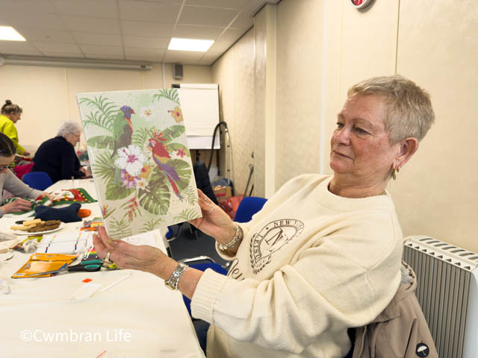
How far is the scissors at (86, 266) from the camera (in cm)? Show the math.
Opposite edges: (68, 266), (102, 266)
Physical span across the view ≈ 14.6 cm
Span in the image = 102 − 68 = 34 px
Focal length ≈ 320 px
Depth = focal length × physical span / span in the image = 320 × 14.6 / 34 = 137.4 cm
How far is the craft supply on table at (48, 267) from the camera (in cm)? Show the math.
Opposite edges: (12, 277), (77, 256)
Physical span across the view ≈ 29.1 cm
Span in the image = √((77 − 12)² + (277 − 256)²) = 68 px
Depth = focal length × physical span / span in the image = 320 × 29.1 / 68 = 136.9 cm
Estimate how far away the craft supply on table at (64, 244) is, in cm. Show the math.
Opposite edges: (39, 243), (92, 243)
Physical span across the view ≈ 26.3 cm
Span in the image = 92 − 39 = 53 px
Depth = focal length × physical span / span in the image = 320 × 26.3 / 53 = 158.8 cm
